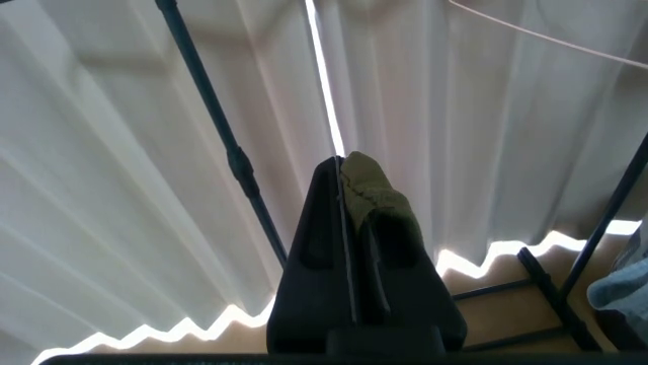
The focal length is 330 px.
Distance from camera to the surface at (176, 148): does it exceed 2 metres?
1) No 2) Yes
1
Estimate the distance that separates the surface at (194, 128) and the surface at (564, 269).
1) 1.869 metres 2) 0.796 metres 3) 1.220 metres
3
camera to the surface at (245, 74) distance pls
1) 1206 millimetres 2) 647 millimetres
2
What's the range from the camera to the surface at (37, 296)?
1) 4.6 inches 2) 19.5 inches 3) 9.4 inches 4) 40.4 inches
4
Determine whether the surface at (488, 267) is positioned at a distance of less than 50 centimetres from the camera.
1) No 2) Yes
1
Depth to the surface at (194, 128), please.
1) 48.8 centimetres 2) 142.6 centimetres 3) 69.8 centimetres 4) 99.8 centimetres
3
